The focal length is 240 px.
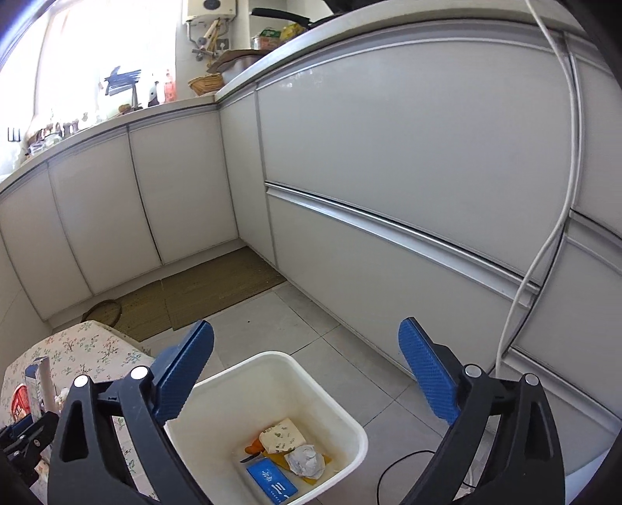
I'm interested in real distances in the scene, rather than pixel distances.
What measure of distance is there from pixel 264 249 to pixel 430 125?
75.4 cm

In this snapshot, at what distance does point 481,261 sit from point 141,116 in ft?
3.661

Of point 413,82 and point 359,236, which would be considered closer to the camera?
point 413,82

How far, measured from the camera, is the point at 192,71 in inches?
41.22

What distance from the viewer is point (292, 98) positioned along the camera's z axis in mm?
461

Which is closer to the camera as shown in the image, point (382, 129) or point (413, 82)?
point (413, 82)

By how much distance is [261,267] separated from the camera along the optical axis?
1.059 m

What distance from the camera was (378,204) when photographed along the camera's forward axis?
397 millimetres

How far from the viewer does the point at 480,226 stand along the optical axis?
0.255 meters

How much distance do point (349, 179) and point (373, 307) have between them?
0.900 feet

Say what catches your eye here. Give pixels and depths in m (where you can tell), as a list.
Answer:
- white trash bin (350, 420): 0.244 m
- woven mat (202, 295): 0.903 m
- white cable (548, 241)

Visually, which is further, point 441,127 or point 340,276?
point 340,276

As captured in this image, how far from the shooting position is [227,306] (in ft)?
2.758

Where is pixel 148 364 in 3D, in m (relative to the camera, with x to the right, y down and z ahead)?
(-0.280, 0.190, 0.327)

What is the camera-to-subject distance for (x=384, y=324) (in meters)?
0.491

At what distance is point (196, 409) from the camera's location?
0.947 feet

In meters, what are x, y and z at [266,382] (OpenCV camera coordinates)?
(-0.066, 0.208, 0.354)

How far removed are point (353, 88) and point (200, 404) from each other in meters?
0.573
